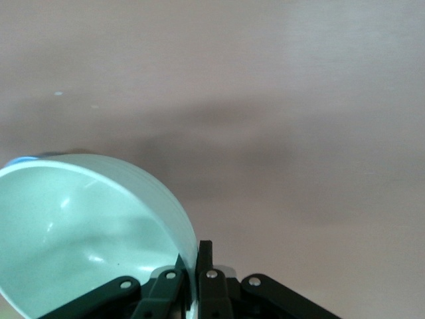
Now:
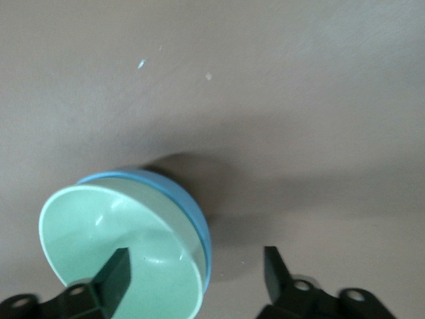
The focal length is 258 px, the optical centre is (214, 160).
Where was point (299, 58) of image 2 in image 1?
[138, 101]
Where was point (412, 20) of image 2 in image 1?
[189, 90]
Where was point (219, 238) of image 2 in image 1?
hidden
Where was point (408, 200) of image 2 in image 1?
[197, 187]
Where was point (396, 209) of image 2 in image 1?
[191, 191]
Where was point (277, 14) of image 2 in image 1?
[125, 75]
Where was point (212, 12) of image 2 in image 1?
[93, 68]
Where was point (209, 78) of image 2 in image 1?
[93, 104]
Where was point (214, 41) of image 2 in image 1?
[94, 84]
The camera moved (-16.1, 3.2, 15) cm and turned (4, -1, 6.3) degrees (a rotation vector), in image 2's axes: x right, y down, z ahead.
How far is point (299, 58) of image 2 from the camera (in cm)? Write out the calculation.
Same point in image 1: (138, 101)
Lens distortion: small
Without the rotation = (138, 101) rotated by (-4, 1, -6.3) degrees = (139, 128)
Disparity in x = 139 − 299 = -160 px
Pixels from centre = 139 − 214 = -75 px
Depth = (focal length × move right − pixels from centre × move ahead) / disparity = (258 × (-16.1) − (-75) × 15) / (-160) = (-4153.8 − (-1125)) / (-160) = -3028.8 / (-160) = 18.9 cm
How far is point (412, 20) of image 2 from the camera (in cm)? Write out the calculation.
Same point in image 1: (189, 90)
Lens distortion: small
Without the rotation = (189, 90) rotated by (-4, 1, -6.3) degrees = (187, 112)
Disparity in x = 187 − 412 = -225 px
Pixels from centre = 187 − 214 = -27 px
Depth = (focal length × move right − pixels from centre × move ahead) / disparity = (258 × (-16.1) − (-27) × 15) / (-225) = (-4153.8 − (-405)) / (-225) = -3748.8 / (-225) = 16.7 cm
